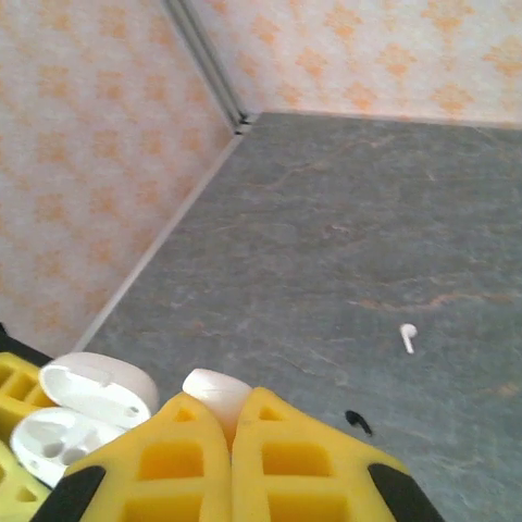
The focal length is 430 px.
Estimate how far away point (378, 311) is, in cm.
50.4
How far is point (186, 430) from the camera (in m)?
0.07
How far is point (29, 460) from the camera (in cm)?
13.8
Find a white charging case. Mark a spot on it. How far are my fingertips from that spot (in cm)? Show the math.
Where the fingertips would meet: pixel (235, 417), depth ≈ 9.3 cm
White charging case: pixel (104, 396), depth ≈ 14.4 cm
Ahead = object depth − fingertip depth = 14.4 − 9.3 = 5.1 cm
Right of the fingertips ≈ -4.4 cm
Down from the fingertips ≈ 1.2 cm
Straight-line distance = √(ahead² + right² + down²) = √(5.1² + (-4.4)² + 1.2²) = 6.8 cm
